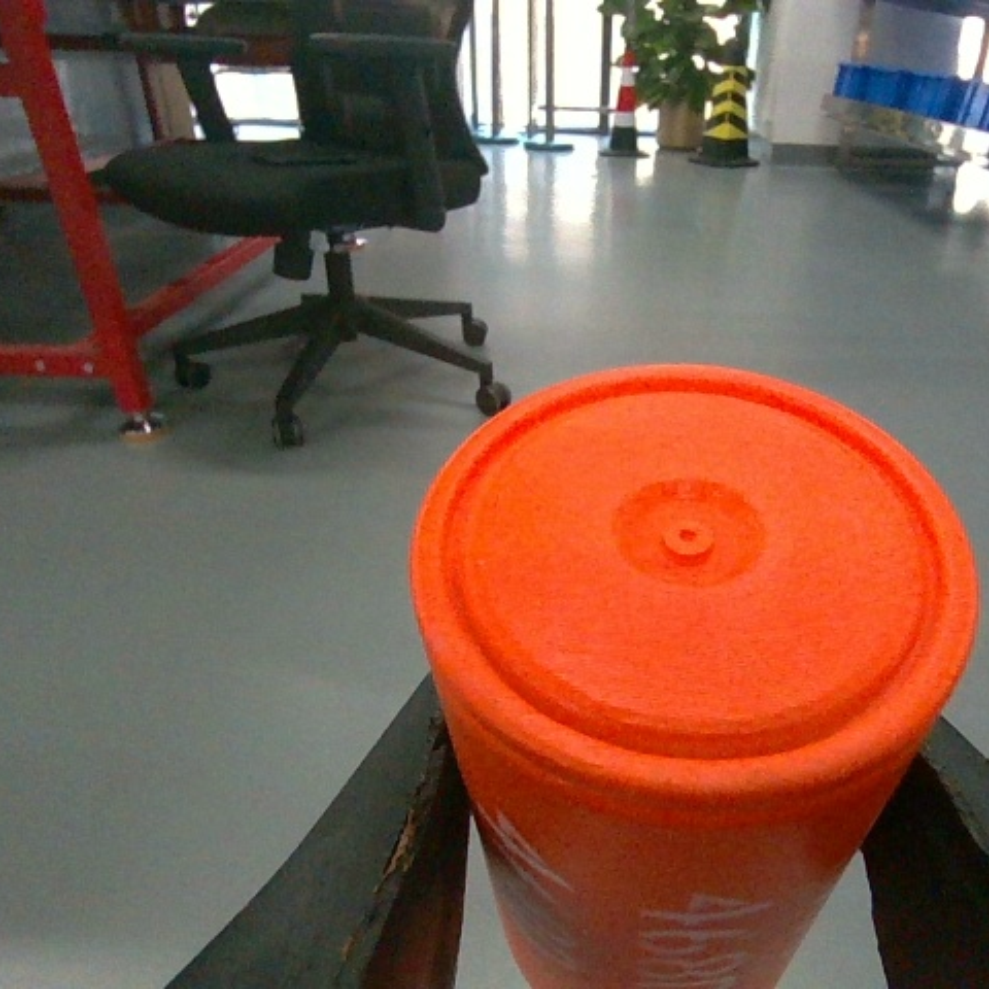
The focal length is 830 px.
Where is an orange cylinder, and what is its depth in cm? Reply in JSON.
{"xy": [695, 621], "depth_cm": 6.4}
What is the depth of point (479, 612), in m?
0.064
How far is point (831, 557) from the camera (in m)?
0.067
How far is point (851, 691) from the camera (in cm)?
6.1
